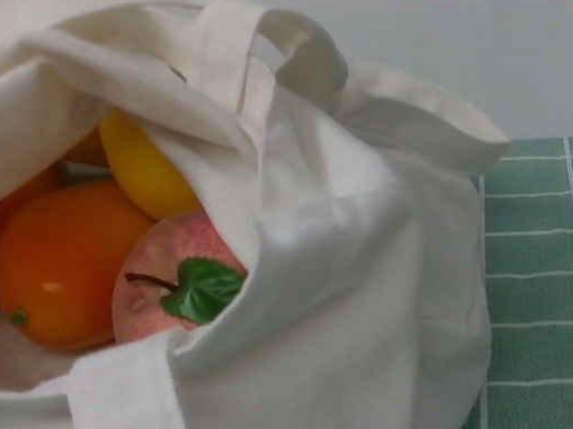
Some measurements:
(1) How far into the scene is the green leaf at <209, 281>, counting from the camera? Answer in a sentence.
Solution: Measured from the camera, the green leaf at <209, 281> is 34.2 centimeters away.
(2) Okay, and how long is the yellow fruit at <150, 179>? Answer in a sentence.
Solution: Along its longest axis, the yellow fruit at <150, 179> measures 4.2 centimeters.
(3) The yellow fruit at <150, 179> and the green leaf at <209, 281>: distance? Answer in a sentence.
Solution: Going straight from the yellow fruit at <150, 179> to the green leaf at <209, 281> covers 5.7 centimeters.
